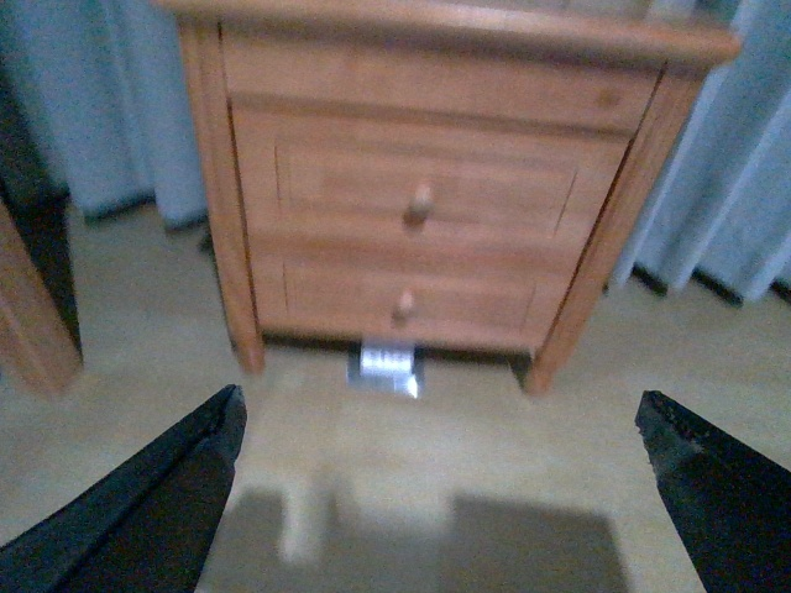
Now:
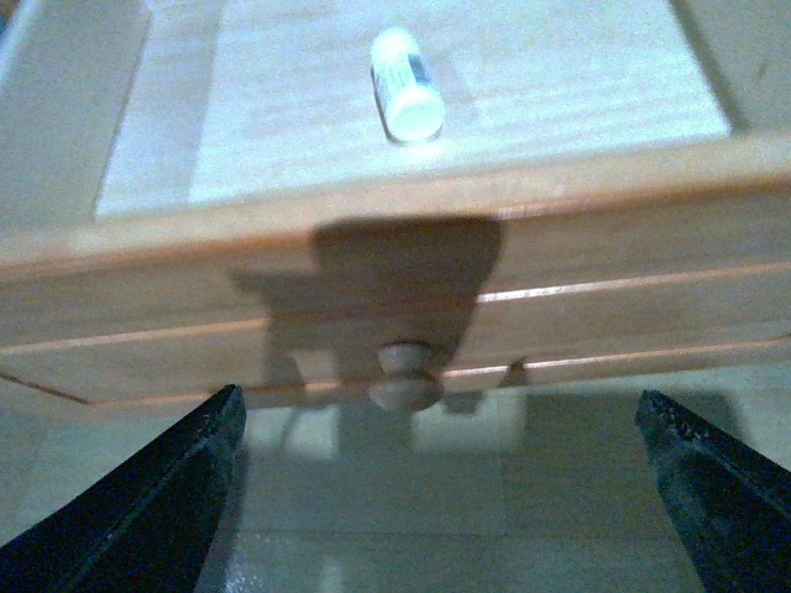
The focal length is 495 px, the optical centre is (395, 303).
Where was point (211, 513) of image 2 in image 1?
on the gripper
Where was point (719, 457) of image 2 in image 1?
on the gripper
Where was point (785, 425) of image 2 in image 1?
[646, 504]
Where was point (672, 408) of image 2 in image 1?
on the gripper
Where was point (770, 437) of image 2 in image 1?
[635, 512]
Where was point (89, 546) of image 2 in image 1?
on the gripper
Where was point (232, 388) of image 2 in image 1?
on the gripper
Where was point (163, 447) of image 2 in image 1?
on the gripper
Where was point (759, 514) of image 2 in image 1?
on the gripper
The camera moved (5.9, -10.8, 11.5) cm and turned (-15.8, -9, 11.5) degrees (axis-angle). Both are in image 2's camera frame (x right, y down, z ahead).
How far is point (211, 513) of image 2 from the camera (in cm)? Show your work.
Same point in image 1: it moves with the camera, so can't triangulate
Depth ≈ 8.8 cm
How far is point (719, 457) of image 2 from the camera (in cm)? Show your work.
Same point in image 1: it moves with the camera, so can't triangulate
Depth ≈ 7.9 cm
